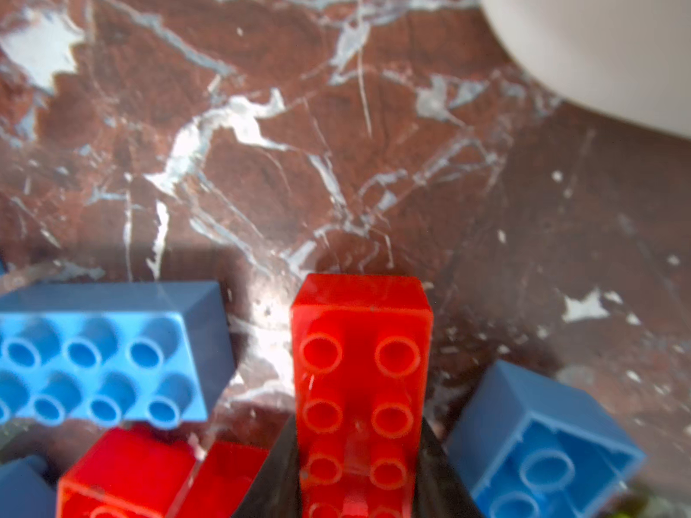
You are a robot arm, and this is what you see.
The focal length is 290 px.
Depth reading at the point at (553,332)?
About 8.6 cm
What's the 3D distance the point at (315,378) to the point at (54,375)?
About 7.2 cm
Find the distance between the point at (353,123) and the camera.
About 7.3 cm
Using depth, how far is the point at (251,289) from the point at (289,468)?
About 4.6 cm
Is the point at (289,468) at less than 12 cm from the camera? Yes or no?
Yes
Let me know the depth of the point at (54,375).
About 8.1 cm
